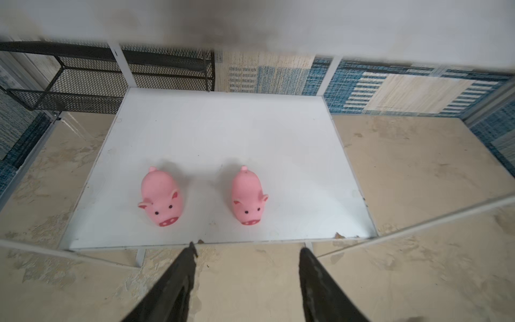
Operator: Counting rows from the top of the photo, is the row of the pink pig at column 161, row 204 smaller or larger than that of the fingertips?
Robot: smaller
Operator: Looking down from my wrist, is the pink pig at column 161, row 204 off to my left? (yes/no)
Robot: yes
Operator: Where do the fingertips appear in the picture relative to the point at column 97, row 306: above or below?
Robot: above
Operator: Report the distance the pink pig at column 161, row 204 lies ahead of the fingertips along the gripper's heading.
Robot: about 5.8 cm
